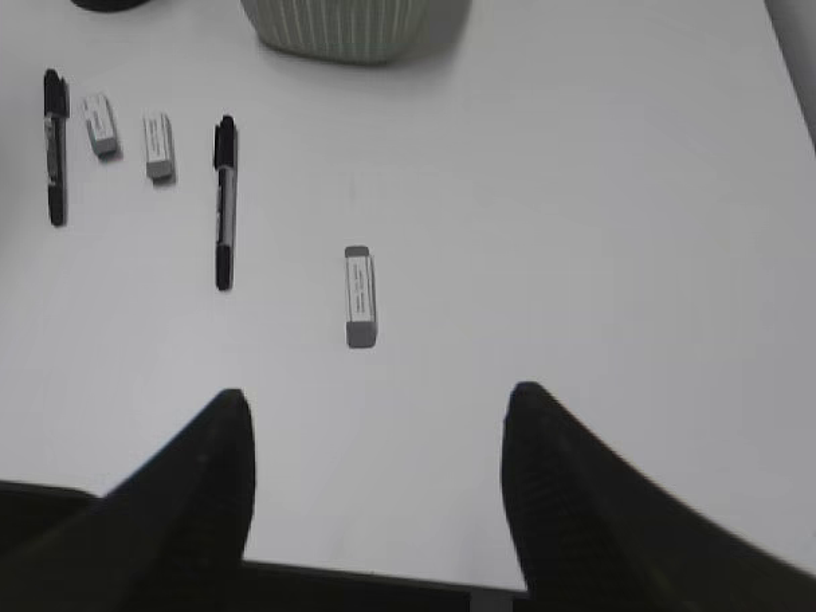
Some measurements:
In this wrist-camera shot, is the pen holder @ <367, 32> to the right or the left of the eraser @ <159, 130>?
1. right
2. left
1

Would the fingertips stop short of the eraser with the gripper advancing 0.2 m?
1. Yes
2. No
1

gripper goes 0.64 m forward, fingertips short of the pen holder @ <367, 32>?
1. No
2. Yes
1

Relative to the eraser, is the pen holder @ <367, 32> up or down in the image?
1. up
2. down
1

